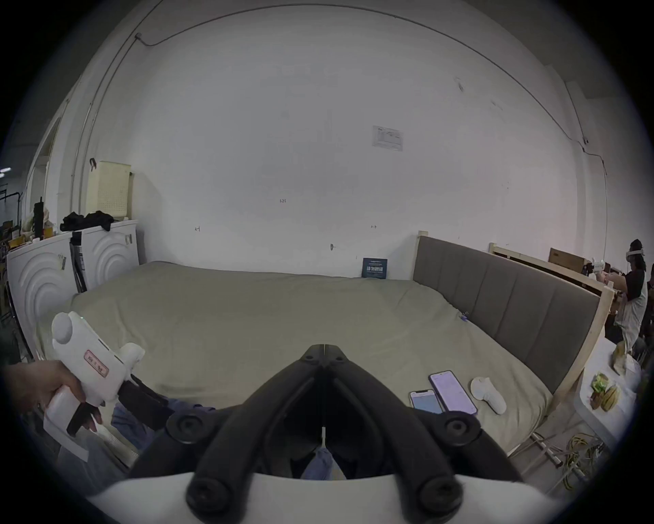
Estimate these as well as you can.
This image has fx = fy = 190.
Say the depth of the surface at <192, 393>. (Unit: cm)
about 29.7 cm
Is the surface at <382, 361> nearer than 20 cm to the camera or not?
no
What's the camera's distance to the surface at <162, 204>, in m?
about 1.120 m
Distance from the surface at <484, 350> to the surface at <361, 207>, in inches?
about 41.4 in
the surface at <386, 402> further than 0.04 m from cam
yes
